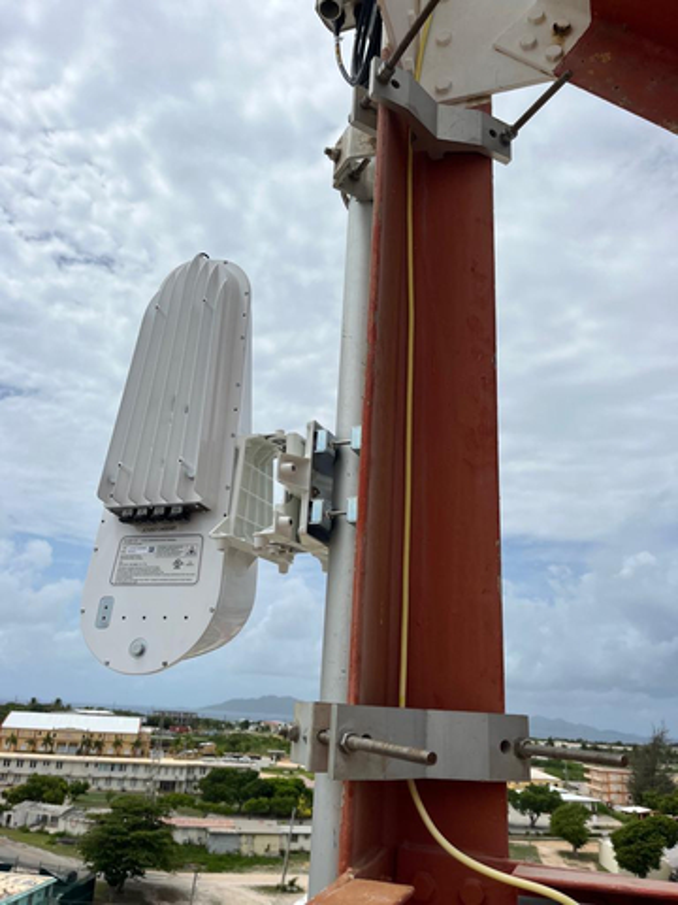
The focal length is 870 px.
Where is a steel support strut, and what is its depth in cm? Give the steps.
Pixel: (437, 508)
Edge pixels: (403, 129), (432, 898)
Apparent span = √((432 - 403)² + (898 - 129)²) = 770 px
Physical span ≈ 105.5 cm
Depth = focal length · physical span / apparent span = 870 · 105.5 / 770 = 119.2 cm
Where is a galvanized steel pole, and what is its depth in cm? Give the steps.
Pixel: (343, 532)
Edge pixels: (321, 888), (360, 204)
Apparent span = √((360 - 321)² + (888 - 204)²) = 685 px
Physical span ≈ 115.5 cm
Depth = focal length · physical span / apparent span = 870 · 115.5 / 685 = 146.7 cm
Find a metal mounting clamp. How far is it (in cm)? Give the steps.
Pixel: (439, 119)
Edge pixels: (370, 82), (509, 157)
Apparent span = √((509 - 370)² + (157 - 82)²) = 158 px
Physical span ≈ 24.8 cm
Depth = focal length · physical span / apparent span = 870 · 24.8 / 158 = 136.6 cm
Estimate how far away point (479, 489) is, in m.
1.223
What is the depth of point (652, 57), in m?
1.359
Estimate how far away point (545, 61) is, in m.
1.391
